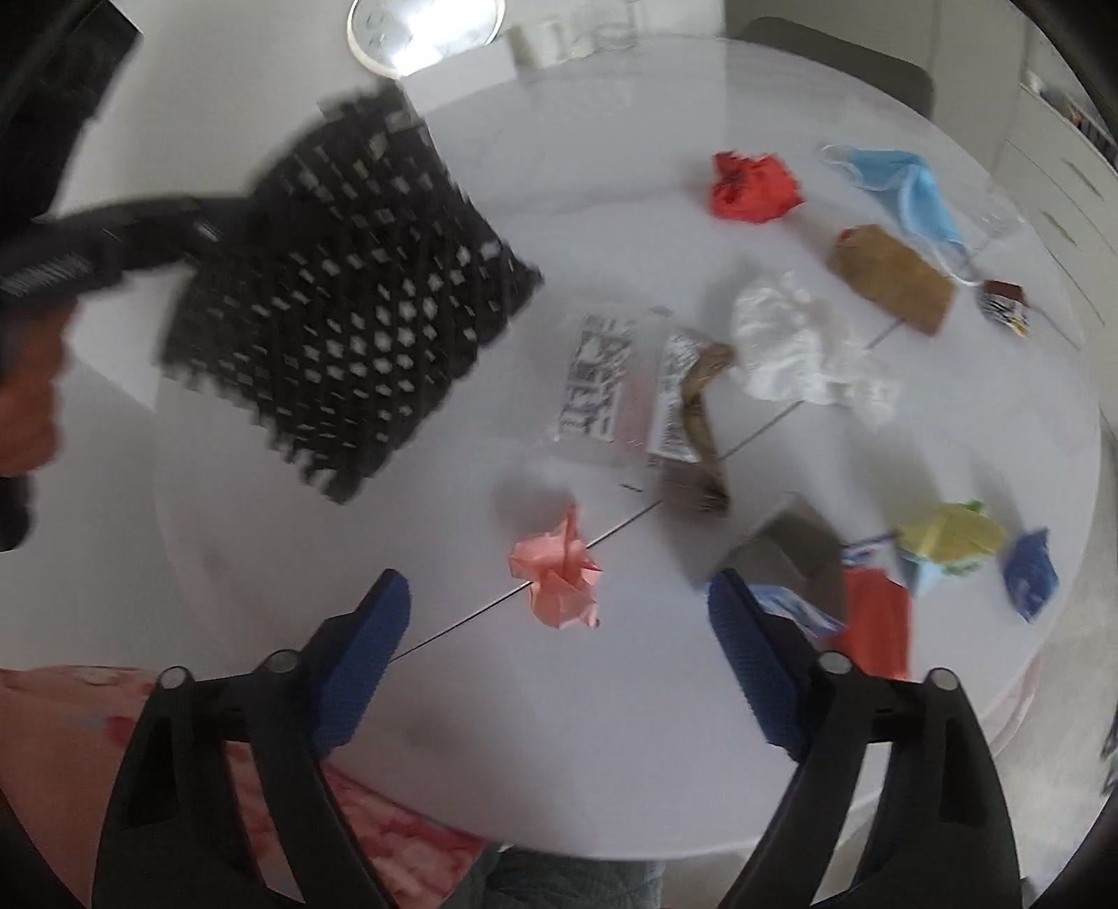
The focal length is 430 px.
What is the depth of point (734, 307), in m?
0.226
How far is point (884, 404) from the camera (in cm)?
18.4
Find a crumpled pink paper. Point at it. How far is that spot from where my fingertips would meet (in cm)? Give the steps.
Where the fingertips would meet: at (561, 580), depth ≈ 12.9 cm
Crumpled pink paper: at (560, 567), depth ≈ 18.9 cm
Ahead = object depth − fingertip depth = 18.9 − 12.9 = 6.0 cm
Right of the fingertips ≈ 0.0 cm
Down from the fingertips ≈ 1.1 cm
Distance = √(ahead² + right² + down²) = √(6.0² + 0.0² + 1.1²) = 6.1 cm
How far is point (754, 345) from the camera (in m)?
0.209
